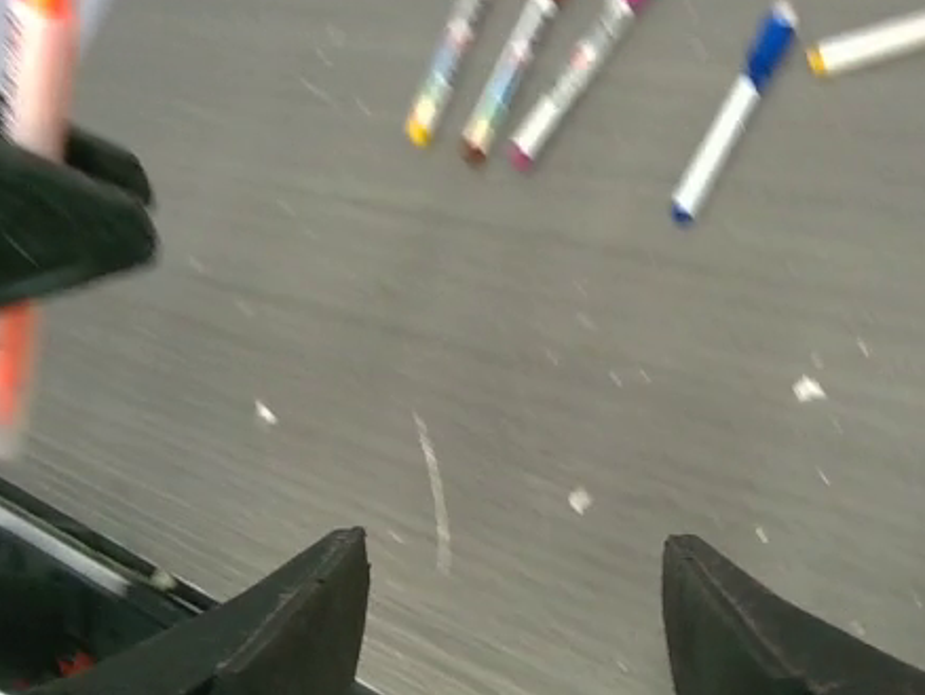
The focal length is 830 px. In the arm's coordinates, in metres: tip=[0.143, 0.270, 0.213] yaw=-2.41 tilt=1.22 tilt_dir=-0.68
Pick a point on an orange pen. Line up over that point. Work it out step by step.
Orange pen: pixel (41, 9)
Spot straight below the gripper: (728, 640)
Gap right in the picture: about -0.055 m
Gap up in the picture: about 0.083 m
Picture right, in the arm's axes = (cos(yaw), sin(yaw)) = (cos(-2.41), sin(-2.41)) = (-0.744, -0.668)
Picture up, in the arm's axes = (-sin(yaw), cos(yaw)) = (0.668, -0.744)
Move = gap right * picture right + gap up * picture up = -0.055 * (-0.744, -0.668) + 0.083 * (0.668, -0.744) = (0.096, -0.025) m
New position = tip + move = (0.143, 0.270) + (0.096, -0.025) = (0.239, 0.245) m
Length of the move = sqrt(0.096^2 + (-0.025)^2) = 0.099 m
Lined up before the move (within 0.02 m)? 0.099 >= 0.02, so no
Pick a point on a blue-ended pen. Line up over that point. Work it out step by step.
Blue-ended pen: pixel (778, 28)
Spot straight below the gripper: (728, 640)
Gap right in the picture: about 0.046 m
Gap up in the picture: about 0.269 m
Picture right, in the arm's axes = (cos(yaw), sin(yaw)) = (cos(-2.41), sin(-2.41)) = (-0.744, -0.668)
Picture up, in the arm's axes = (-sin(yaw), cos(yaw)) = (0.668, -0.744)
Move = gap right * picture right + gap up * picture up = 0.046 * (-0.744, -0.668) + 0.269 * (0.668, -0.744) = (0.145, -0.231) m
New position = tip + move = (0.143, 0.270) + (0.145, -0.231) = (0.288, 0.039) m
Length of the move = sqrt(0.145^2 + (-0.231)^2) = 0.273 m
Lined up before the move (within 0.02 m)? 0.273 >= 0.02, so no
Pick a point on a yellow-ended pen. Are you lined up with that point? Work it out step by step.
Yellow-ended pen: pixel (444, 66)
Spot straight below the gripper: (728, 640)
Gap right in the picture: about -0.127 m
Gap up in the picture: about 0.312 m
Picture right, in the arm's axes = (cos(yaw), sin(yaw)) = (cos(-2.41), sin(-2.41)) = (-0.744, -0.668)
Picture up, in the arm's axes = (-sin(yaw), cos(yaw)) = (0.668, -0.744)
Move = gap right * picture right + gap up * picture up = -0.127 * (-0.744, -0.668) + 0.312 * (0.668, -0.744) = (0.303, -0.147) m
New position = tip + move = (0.143, 0.270) + (0.303, -0.147) = (0.446, 0.123) m
Length of the move = sqrt(0.303^2 + (-0.147)^2) = 0.337 m
Lined up (within 0.02 m)? 0.337 >= 0.02, so no
